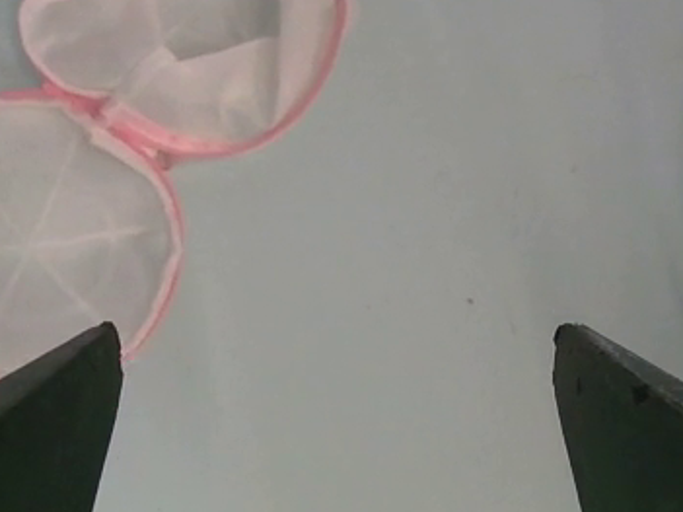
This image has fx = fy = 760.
Question: For this image, determine the depth of pixel column 600, row 464.
A) 12.3 centimetres B) 7.3 centimetres
Answer: A

Question: What's the camera depth reading for the laundry bag at column 106, row 135?
A) 42.3 centimetres B) 21.8 centimetres C) 81.9 centimetres D) 158.8 centimetres
Answer: A

Question: Report the depth value at pixel column 316, row 106.
A) 47.7 centimetres B) 33.4 centimetres
Answer: A

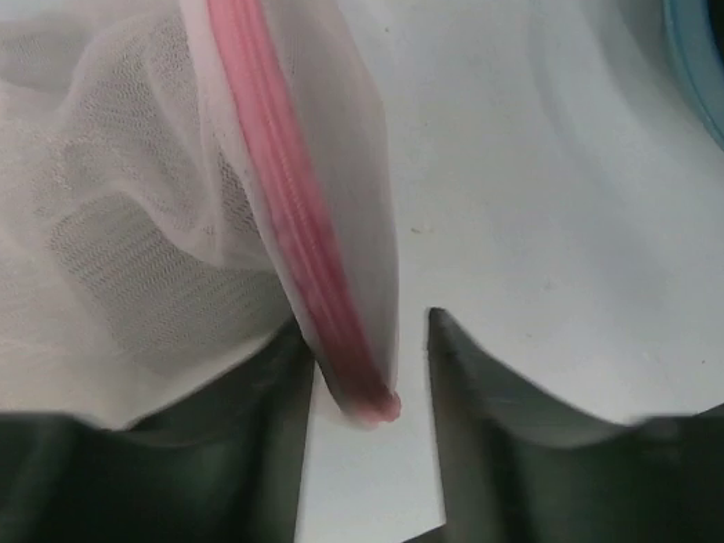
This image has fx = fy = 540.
Question: For this image, determine the depth of pixel column 65, row 62.
A) 35.5 centimetres B) 51.9 centimetres C) 24.2 centimetres
Answer: C

Question: What's the camera depth reading for pixel column 466, row 353?
A) 36.0 centimetres B) 19.9 centimetres C) 11.0 centimetres
Answer: C

Question: Report the depth value at pixel column 643, row 131.
A) 15.9 centimetres B) 22.9 centimetres
Answer: B

